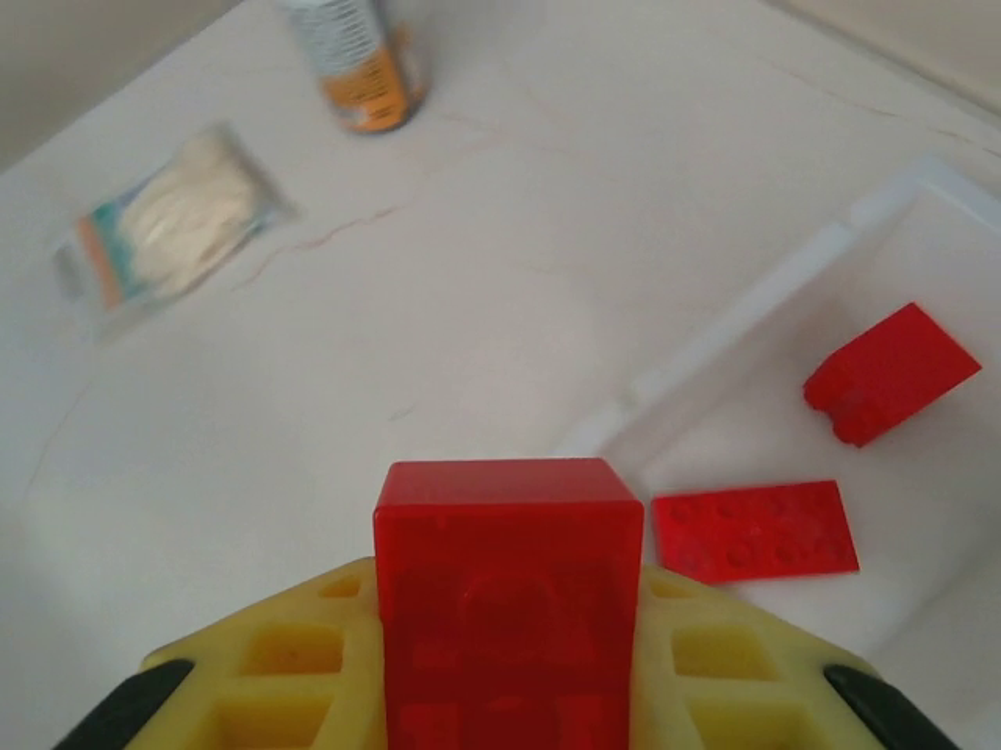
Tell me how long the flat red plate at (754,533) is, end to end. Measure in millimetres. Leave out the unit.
65

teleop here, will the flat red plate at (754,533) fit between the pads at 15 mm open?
No.

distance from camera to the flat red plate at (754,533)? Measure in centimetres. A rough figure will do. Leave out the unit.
21

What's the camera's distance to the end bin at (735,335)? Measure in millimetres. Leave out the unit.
184

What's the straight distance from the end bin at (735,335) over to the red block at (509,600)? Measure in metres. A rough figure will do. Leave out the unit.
0.14

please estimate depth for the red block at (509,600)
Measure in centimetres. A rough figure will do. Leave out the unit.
7

